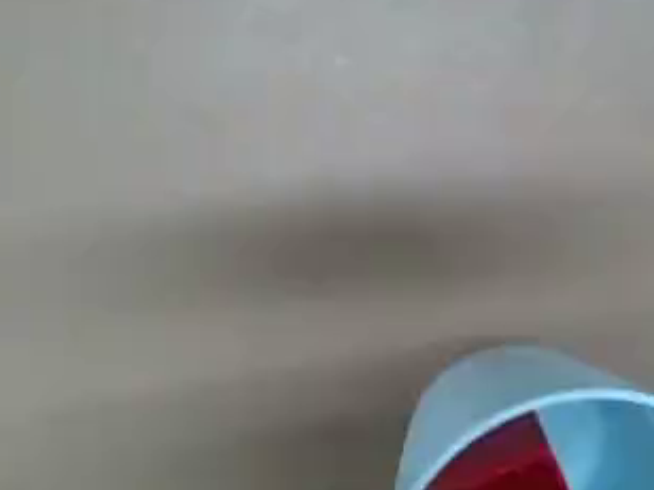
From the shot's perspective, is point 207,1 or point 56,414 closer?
point 207,1

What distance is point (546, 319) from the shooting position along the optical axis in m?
0.248

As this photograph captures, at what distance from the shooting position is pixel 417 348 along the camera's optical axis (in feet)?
0.828

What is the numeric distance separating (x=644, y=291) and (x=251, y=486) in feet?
0.453

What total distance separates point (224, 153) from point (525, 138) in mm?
89

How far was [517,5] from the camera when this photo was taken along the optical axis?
0.775 feet

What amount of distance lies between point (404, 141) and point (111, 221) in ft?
0.294

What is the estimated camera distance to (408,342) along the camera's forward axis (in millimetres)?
252

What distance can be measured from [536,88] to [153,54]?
0.111 m

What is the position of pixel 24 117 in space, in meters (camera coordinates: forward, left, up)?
(0.251, 0.085, 0.036)

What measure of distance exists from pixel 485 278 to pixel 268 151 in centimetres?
7.5

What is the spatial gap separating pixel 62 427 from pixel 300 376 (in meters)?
0.075

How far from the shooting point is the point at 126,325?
0.258 metres

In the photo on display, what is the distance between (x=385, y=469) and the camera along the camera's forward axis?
25.9 cm

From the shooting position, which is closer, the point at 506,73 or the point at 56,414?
the point at 506,73

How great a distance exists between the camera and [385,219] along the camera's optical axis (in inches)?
9.74

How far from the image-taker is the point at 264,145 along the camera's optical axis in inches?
9.73

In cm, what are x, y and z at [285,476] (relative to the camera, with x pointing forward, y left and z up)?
(26.1, 1.3, -7.3)

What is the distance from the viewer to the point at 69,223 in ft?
0.835

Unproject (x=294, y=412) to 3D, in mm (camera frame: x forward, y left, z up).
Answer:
(258, 10, -52)
